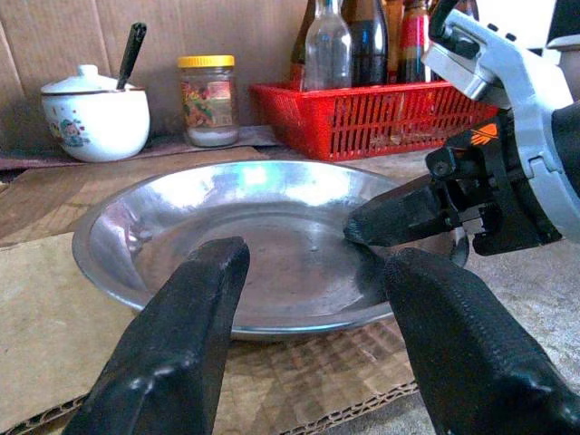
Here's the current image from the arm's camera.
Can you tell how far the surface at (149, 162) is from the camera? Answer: I'd say 45.1cm.
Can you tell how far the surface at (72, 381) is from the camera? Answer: I'd say 12.9cm.
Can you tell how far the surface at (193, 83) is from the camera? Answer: I'd say 47.9cm.
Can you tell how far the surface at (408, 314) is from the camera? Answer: I'd say 9.0cm.
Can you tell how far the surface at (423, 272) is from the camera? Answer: I'd say 8.4cm.
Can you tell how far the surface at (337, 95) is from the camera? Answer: I'd say 38.4cm.
